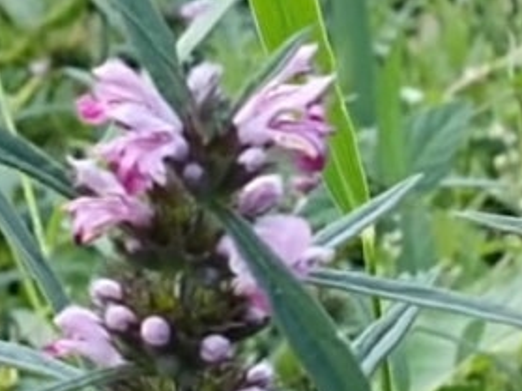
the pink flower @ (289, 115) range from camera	22.9 inches.
